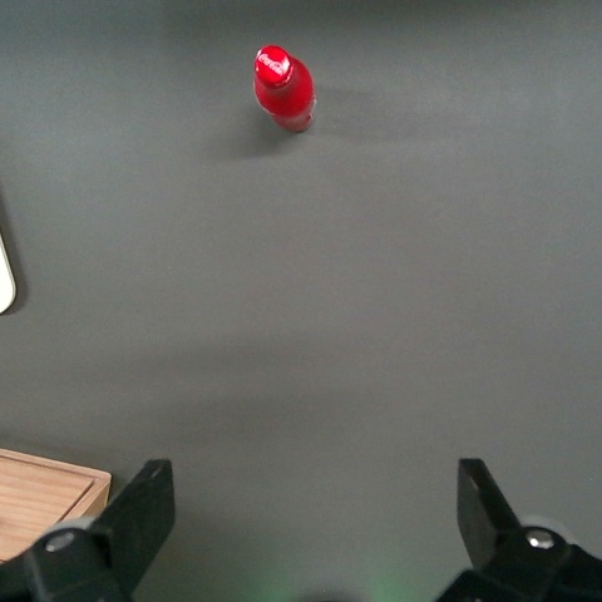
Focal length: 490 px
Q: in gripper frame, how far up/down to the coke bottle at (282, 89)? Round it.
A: 19 cm up
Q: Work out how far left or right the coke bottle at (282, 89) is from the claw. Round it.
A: 4 cm to the left
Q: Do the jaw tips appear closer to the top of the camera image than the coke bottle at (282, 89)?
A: no
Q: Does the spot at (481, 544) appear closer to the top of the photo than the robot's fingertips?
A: no
